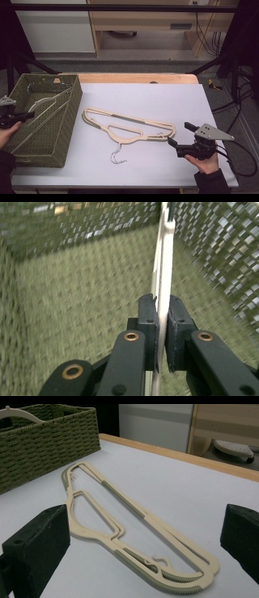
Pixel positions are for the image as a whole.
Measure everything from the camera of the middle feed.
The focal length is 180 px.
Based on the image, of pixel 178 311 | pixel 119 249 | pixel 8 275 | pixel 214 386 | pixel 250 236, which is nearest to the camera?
pixel 214 386

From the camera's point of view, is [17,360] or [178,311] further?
[17,360]

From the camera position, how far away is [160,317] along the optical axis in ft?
0.287

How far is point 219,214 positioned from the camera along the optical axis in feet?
0.618

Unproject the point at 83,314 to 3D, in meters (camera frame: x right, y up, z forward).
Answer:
(-0.057, -0.020, 0.226)

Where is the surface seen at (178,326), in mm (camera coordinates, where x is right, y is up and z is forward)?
(22, -12, 77)

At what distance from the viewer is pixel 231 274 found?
0.204 m

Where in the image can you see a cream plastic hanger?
(164, 278)

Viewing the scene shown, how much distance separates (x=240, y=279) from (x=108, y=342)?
0.170 meters

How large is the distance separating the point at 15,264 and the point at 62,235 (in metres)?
0.079

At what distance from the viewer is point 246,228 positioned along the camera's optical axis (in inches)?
6.43

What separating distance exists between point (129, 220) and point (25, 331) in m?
0.222

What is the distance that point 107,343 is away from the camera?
0.206 metres

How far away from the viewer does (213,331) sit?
0.686 ft

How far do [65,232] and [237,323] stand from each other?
27.0 cm

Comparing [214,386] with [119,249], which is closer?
[214,386]

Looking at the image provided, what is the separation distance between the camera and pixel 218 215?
19.1 cm

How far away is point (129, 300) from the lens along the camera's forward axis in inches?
9.22
